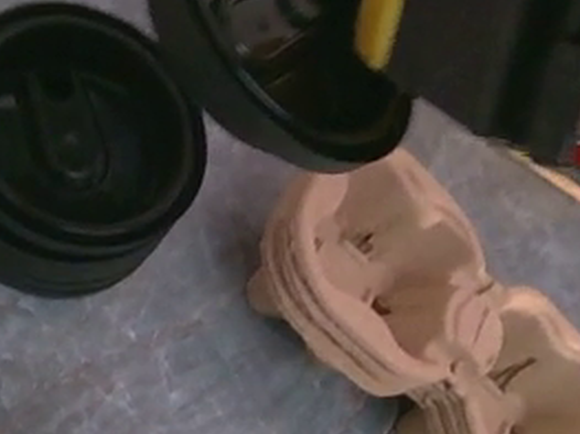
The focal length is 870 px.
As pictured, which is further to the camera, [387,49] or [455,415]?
[455,415]

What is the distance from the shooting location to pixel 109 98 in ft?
1.036

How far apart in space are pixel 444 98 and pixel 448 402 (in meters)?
0.220

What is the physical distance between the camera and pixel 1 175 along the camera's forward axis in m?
0.271

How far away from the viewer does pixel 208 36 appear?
196mm

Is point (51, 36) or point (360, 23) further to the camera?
point (51, 36)

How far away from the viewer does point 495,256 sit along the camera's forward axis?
553 mm

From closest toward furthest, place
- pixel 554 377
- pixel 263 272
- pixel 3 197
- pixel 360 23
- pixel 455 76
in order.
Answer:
pixel 455 76 < pixel 360 23 < pixel 3 197 < pixel 263 272 < pixel 554 377

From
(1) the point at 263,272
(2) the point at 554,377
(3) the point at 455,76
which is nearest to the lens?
(3) the point at 455,76

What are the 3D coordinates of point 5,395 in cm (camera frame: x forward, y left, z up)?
(31.3, 10.6, -6.7)

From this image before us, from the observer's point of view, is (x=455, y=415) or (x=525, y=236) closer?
(x=455, y=415)

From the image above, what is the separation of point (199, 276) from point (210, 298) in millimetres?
11

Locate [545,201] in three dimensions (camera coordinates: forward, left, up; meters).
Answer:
(0.617, -0.177, 0.010)

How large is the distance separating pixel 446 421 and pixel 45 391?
0.587ft

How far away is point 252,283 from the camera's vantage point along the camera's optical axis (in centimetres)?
40.0

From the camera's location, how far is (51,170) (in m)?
0.290

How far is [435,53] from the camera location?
0.205 m

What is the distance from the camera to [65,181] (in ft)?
0.960

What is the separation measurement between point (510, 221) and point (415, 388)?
0.216 metres

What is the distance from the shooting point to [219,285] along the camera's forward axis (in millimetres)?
399

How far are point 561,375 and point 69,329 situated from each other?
255mm

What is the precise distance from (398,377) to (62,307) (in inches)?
5.59

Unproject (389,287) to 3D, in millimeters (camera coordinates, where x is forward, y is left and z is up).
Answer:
(433, -49, -36)
